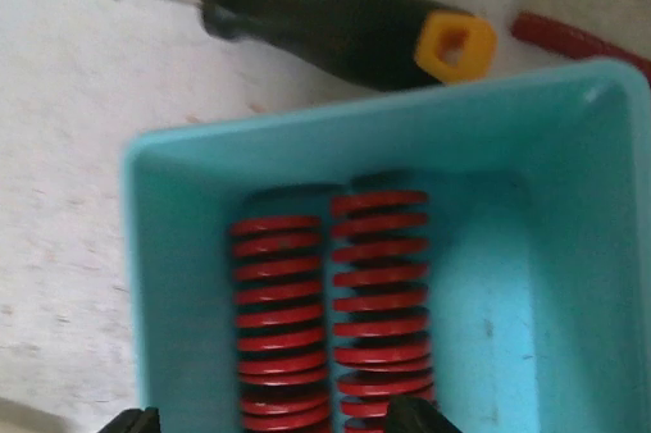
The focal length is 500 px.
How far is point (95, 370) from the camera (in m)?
0.205
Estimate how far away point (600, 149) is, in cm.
10.1
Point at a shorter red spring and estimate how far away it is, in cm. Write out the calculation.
Pixel: (276, 250)
Endpoints: (242, 393), (326, 388)
Apparent span = √((326 − 242)² + (393 − 388)²) = 84 px
Physical span ≈ 2.7 cm
Depth = focal length × physical span ÷ apparent span = 500 × 2.7 ÷ 84 = 16.1 cm
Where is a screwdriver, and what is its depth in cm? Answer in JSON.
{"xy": [383, 39], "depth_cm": 14.6}
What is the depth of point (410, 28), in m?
0.143
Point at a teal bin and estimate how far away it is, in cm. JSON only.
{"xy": [532, 163], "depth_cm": 14.3}
